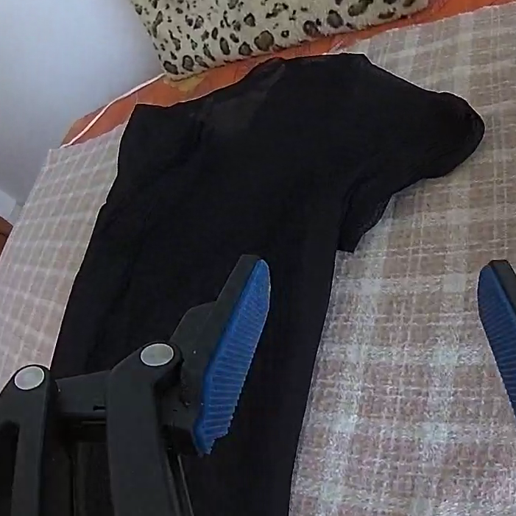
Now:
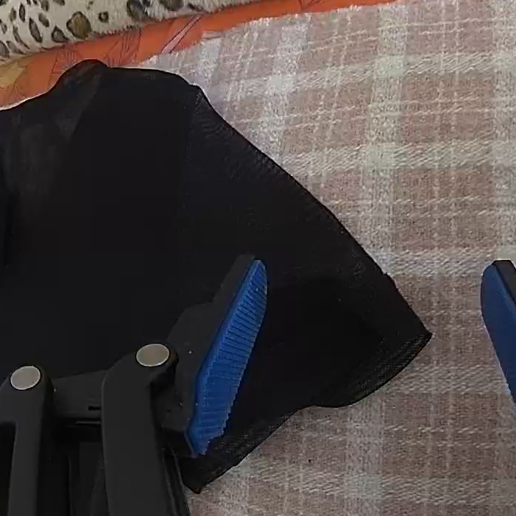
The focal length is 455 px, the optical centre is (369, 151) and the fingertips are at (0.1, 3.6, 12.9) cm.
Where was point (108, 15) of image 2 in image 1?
[289, 32]
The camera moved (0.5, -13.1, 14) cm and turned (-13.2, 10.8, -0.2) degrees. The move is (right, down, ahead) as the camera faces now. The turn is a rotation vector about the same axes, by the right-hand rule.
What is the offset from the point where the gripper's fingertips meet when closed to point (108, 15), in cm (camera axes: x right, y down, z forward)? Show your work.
Same point in image 1: (289, 32)
Lens distortion: too large to triangulate
Estimated depth ≈ 24.3 cm
Right of the camera ≈ -16.4 cm
Down from the camera ≈ -8.6 cm
Offset = (right, down, depth) − fingertips = (-16.4, -8.6, 24.3) − (0.1, 3.6, 12.9) = (-16.5, -12.2, 11.4) cm
Between the fingers? no
